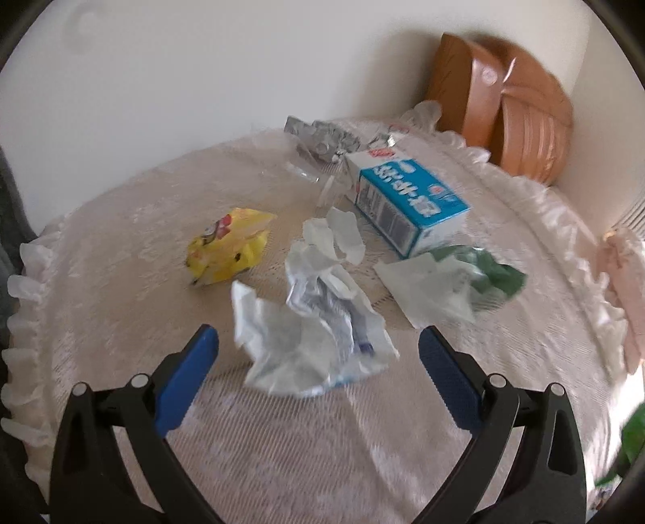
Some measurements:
Looking at the yellow snack packet @ [229, 250] and the spot at [294, 224], what sits nearer the lens is the yellow snack packet @ [229, 250].
Looking at the spot at [306, 69] and the spot at [233, 217], what sits nearer the lens is the spot at [233, 217].
Looking at the spot at [324, 101] and the spot at [444, 321], what sits nearer the lens is the spot at [444, 321].
Looking at the spot at [431, 434] and the spot at [514, 229], what sits nearer the lens is the spot at [431, 434].
The vector from the spot at [324, 101] to the yellow snack packet @ [229, 250] has a length of 30 cm.
